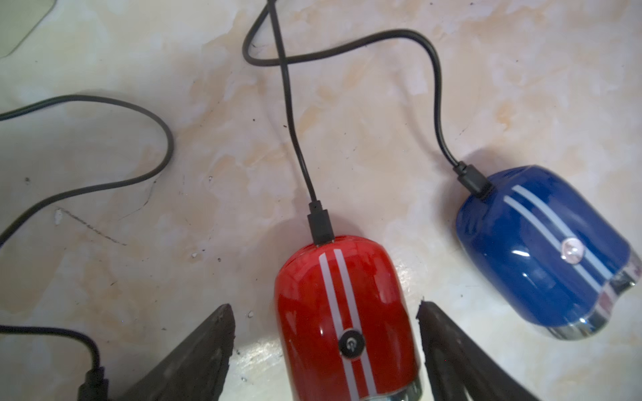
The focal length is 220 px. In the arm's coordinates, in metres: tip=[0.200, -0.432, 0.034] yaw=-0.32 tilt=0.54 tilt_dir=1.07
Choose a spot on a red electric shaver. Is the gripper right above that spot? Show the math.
Red electric shaver: pixel (343, 311)
Going straight down, the gripper lands at: (322, 320)
Error right in the picture ≈ 0.006 m
Error up in the picture ≈ 0.009 m
Picture right, in the arm's axes = (cos(yaw), sin(yaw)) = (cos(-0.32), sin(-0.32)) = (0.949, -0.315)
Picture up, in the arm's axes = (-sin(yaw), cos(yaw)) = (0.315, 0.949)
Move = error right × picture right + error up × picture up = 0.006 × (0.949, -0.315) + 0.009 × (0.315, 0.949) = (0.009, 0.007) m
Goal = tip + move = (0.200, -0.432) + (0.009, 0.007) = (0.209, -0.425) m
Length of the move = √(0.009² + 0.007²) = 0.011 m
Lined up (within 0.02 m)? 0.011 < 0.02, so yes
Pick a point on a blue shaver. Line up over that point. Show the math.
Blue shaver: pixel (542, 253)
Going straight down, the gripper lands at: (322, 320)
Error right in the picture ≈ 0.093 m
Error up in the picture ≈ 0.027 m
Picture right, in the arm's axes = (cos(yaw), sin(yaw)) = (cos(-0.32), sin(-0.32)) = (0.949, -0.315)
Picture up, in the arm's axes = (-sin(yaw), cos(yaw)) = (0.315, 0.949)
Move = error right × picture right + error up × picture up = 0.093 × (0.949, -0.315) + 0.027 × (0.315, 0.949) = (0.097, -0.004) m
Goal = tip + move = (0.200, -0.432) + (0.097, -0.004) = (0.297, -0.436) m
Length of the move = √(0.097² + (-0.004)²) = 0.097 m
Already lined up (within 0.02 m)? 0.097 ≥ 0.02, so no
